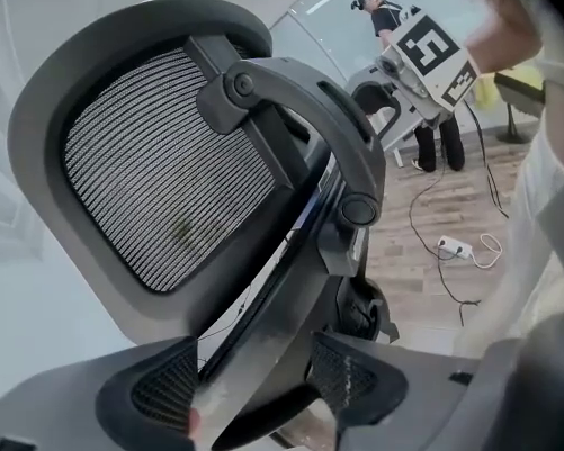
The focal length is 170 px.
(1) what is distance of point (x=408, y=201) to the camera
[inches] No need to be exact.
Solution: 55 inches.
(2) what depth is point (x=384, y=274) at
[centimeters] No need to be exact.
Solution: The depth is 104 centimeters.
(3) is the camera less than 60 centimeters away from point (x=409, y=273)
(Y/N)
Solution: N
